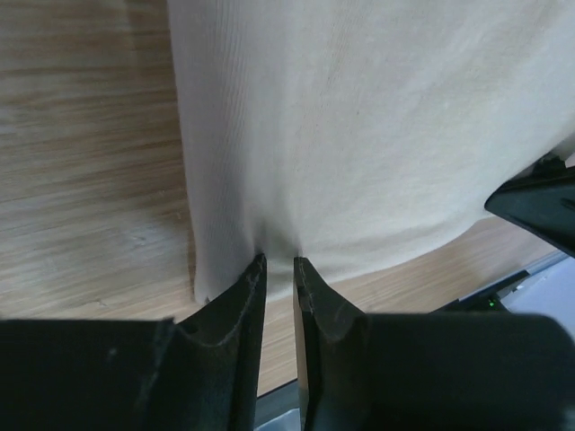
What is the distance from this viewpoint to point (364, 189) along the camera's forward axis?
143 millimetres

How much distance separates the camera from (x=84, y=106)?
0.246 feet

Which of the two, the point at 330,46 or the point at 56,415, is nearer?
the point at 56,415

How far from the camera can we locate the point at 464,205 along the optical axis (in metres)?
0.200

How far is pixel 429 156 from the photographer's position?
0.481ft

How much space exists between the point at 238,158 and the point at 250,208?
2.4 cm

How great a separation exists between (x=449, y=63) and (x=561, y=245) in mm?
152

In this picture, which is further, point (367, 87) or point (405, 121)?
point (405, 121)

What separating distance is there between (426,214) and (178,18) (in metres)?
0.153

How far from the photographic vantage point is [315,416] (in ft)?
0.233

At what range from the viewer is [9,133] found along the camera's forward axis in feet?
0.236

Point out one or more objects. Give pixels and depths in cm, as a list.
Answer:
- cloth [359, 135]: 11.8 cm
- hem [279, 260]: 15.3 cm

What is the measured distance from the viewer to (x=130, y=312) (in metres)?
0.137

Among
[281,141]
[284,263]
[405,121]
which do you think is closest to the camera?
[281,141]

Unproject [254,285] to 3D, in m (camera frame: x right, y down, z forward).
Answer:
(-0.010, 0.021, 0.108)

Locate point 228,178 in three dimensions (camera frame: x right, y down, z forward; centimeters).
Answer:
(-1.8, -1.2, 10.4)

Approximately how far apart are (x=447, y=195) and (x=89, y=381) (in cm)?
18.0

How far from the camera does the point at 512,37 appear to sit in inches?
4.61
